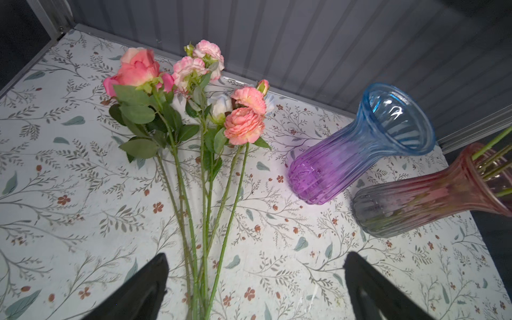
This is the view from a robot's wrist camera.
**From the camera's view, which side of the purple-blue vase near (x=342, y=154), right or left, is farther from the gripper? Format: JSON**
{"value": "right"}

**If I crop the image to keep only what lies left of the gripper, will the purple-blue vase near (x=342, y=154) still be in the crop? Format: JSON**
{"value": "no"}

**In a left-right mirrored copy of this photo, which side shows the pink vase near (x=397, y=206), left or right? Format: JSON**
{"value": "left"}

